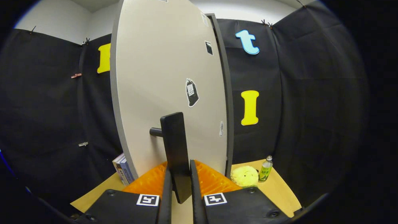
am i right that point (x=126, y=170) is further from camera than point (x=291, y=69)
Yes or no? No
In this picture, how far from the camera is point (x=261, y=121)? Answer in a sentence. The camera is 96.0 centimetres from point (x=261, y=121).
Find the distance between point (x=265, y=22) and the camera. Answer in a sentence. It's about 81.6 centimetres away.
